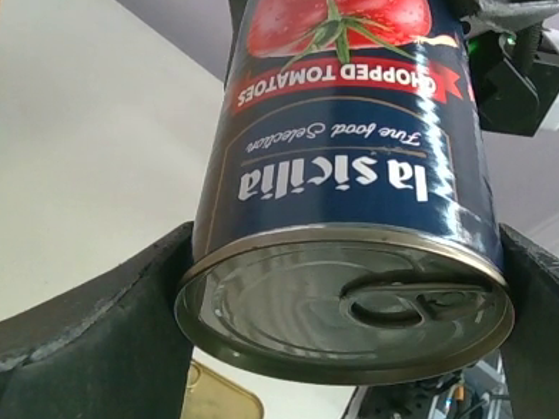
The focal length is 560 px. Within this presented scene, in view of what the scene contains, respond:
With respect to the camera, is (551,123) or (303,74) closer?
(303,74)

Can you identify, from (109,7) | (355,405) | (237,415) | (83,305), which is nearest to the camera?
(83,305)

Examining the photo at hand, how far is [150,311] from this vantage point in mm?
111

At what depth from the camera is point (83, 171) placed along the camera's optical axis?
2.084 ft

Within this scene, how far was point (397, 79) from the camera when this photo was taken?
120 millimetres

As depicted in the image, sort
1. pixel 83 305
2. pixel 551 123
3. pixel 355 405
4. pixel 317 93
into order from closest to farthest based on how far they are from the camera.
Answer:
1. pixel 83 305
2. pixel 317 93
3. pixel 551 123
4. pixel 355 405

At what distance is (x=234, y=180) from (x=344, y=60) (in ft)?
0.121

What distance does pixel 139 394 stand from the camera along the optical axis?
10.6cm

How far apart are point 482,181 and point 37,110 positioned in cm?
64.4

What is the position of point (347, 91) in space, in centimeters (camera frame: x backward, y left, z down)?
(-11.8, -1.5, -2.5)

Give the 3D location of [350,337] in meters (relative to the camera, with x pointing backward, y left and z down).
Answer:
(-0.127, -0.016, 0.029)

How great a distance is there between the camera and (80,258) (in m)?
0.558

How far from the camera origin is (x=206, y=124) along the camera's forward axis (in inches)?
31.35

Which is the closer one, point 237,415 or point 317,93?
point 317,93

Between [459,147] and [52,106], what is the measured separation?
2.145 ft

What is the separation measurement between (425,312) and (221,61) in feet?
2.873

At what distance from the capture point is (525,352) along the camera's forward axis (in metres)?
0.110

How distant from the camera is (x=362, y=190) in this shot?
0.338 ft

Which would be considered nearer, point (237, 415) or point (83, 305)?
point (83, 305)

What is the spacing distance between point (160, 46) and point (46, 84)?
0.228m

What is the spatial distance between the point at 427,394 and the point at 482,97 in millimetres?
407

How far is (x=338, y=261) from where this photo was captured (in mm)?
106

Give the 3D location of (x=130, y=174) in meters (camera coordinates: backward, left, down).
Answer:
(-0.664, 0.169, -0.041)
